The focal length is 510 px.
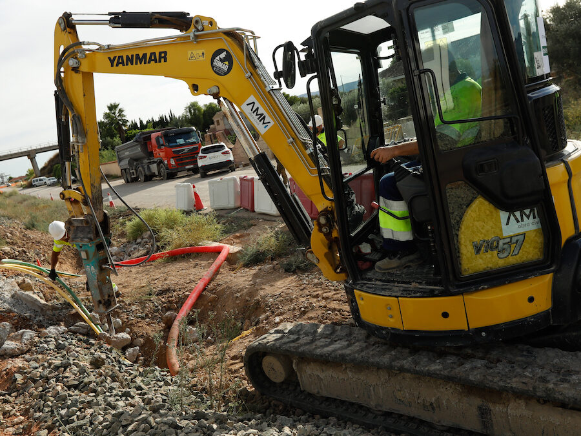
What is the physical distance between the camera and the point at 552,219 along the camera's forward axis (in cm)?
300

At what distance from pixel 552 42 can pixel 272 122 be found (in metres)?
21.0

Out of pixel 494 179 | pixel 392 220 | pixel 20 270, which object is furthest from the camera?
pixel 20 270

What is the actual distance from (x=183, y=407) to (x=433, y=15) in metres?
3.37

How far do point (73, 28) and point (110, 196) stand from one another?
466 inches

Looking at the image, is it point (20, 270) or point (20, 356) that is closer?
point (20, 356)

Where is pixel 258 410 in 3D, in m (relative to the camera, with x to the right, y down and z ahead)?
(-0.26, 1.60, 4.24)

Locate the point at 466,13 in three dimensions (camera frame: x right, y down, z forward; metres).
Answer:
(1.00, -1.16, 2.86)

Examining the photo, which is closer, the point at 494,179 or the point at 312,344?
the point at 494,179

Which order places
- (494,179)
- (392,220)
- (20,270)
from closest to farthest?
(494,179)
(392,220)
(20,270)

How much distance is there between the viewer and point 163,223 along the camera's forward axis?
1043 cm

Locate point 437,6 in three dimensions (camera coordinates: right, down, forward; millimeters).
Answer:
(838, -1204, 2864)

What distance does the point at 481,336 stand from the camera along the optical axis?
3.16 meters

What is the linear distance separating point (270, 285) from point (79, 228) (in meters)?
2.37

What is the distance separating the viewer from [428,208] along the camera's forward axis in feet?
10.6

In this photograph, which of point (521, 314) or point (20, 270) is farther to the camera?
point (20, 270)

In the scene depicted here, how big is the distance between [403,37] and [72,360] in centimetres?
411

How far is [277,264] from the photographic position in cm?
722

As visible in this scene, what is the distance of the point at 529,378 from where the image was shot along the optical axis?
9.51ft

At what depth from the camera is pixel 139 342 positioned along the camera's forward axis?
595 centimetres

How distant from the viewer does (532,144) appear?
2.93m

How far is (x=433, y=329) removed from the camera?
10.8ft

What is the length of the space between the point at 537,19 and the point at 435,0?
0.74 meters
